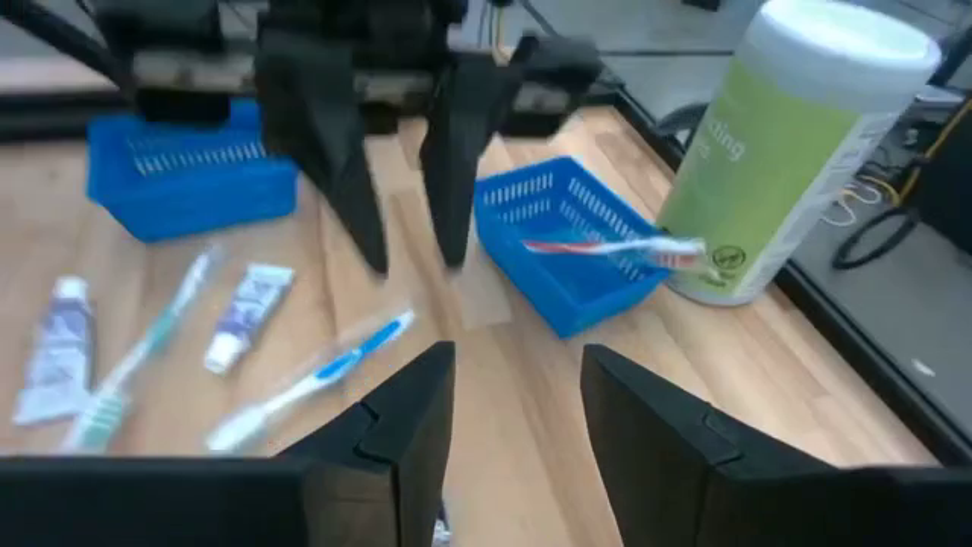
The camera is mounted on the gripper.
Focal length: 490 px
### How far off are the gripper fingertips from the tall green-and-white cylinder near (804, 145)?
29.3 centimetres away.

### Please find the distance between the small tubes near (248, 316) and the gripper's fingertips.
roughly 29.3 centimetres

